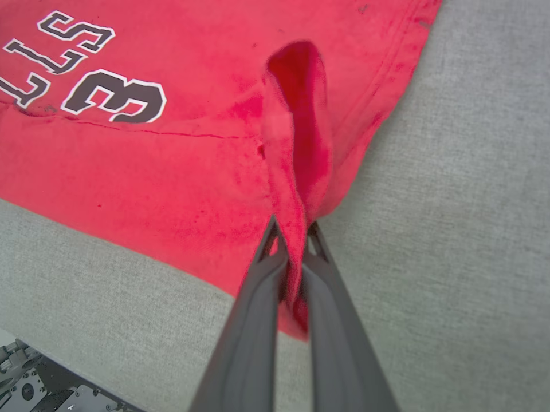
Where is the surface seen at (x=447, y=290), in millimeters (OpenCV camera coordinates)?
(89, 44, 139)

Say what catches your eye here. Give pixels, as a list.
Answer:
- red hem (294, 228)

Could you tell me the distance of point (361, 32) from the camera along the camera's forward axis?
0.168 metres

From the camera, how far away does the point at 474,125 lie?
147mm

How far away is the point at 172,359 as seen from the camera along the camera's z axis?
0.174 m

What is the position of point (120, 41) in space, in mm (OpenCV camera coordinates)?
(-117, -125, 210)

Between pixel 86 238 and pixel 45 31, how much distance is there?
181 mm

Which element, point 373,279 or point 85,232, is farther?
point 85,232

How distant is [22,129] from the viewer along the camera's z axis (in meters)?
0.200

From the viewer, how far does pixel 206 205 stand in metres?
0.170

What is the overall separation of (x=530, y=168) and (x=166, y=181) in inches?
8.12

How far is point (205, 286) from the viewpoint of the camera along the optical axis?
0.171 meters

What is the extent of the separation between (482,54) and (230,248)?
18.7 cm

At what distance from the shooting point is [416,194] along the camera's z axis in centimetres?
14.7

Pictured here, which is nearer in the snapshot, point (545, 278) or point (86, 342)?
point (545, 278)

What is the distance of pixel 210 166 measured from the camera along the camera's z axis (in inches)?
6.43

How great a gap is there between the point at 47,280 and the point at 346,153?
8.85 inches
